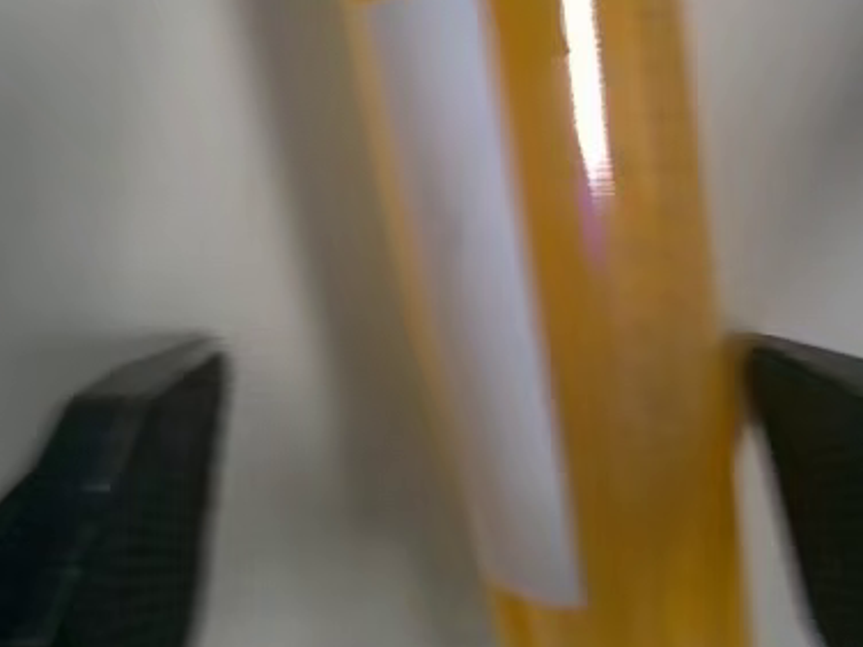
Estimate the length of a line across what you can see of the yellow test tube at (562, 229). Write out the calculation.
Actual size ≈ 3.1 cm
Endpoints: (400, 252), (705, 209)
Size in pixels = √((705 − 400)² + (252 − 209)²) = 308 px
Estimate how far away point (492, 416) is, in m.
0.087
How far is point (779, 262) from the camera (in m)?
0.100
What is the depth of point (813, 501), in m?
0.088
